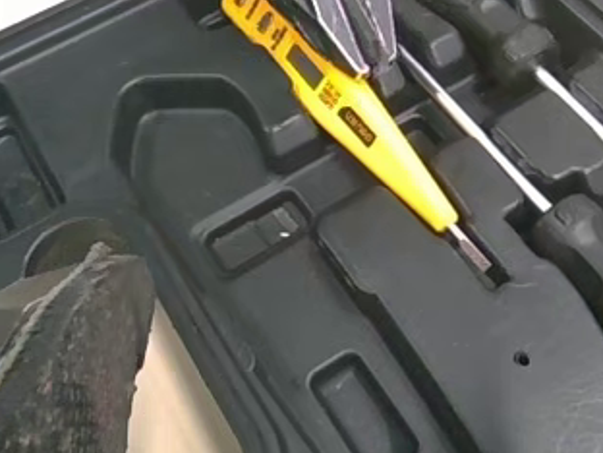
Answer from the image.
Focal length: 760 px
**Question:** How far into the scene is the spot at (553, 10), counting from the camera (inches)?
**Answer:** Maybe 8.5 in.

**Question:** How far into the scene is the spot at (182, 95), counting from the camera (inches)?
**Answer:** About 8.9 in.

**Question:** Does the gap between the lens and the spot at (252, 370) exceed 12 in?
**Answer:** No.

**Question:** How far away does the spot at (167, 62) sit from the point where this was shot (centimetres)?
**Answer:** About 22.6 cm from the camera.

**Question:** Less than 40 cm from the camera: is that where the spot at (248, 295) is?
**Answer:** Yes.

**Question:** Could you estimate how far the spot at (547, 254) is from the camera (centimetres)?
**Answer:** Roughly 18.3 cm from the viewpoint.

